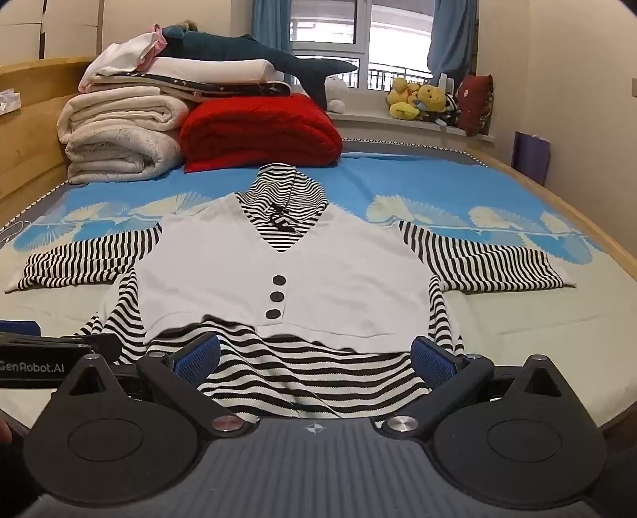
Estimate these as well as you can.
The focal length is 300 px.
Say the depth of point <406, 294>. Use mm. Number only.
435
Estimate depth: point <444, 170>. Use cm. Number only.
106.5
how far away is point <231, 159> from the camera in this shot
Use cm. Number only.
96.4
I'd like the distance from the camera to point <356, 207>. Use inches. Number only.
28.0
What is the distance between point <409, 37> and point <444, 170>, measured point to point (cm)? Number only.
158.8
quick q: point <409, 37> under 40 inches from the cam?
No
